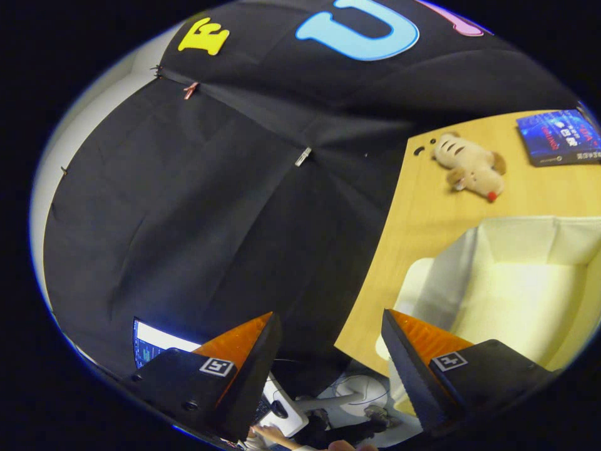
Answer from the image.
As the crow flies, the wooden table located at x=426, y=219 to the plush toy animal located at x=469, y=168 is 7.3in.
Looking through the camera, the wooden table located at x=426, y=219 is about 17.2in away.
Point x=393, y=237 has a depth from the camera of 20.3in.
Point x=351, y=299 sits 35.3in from the camera.
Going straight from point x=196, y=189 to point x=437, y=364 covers 33.1in.
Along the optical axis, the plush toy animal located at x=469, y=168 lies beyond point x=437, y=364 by 10.0in.
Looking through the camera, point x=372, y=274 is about 20.0in away.
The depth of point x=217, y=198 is 29.5in.
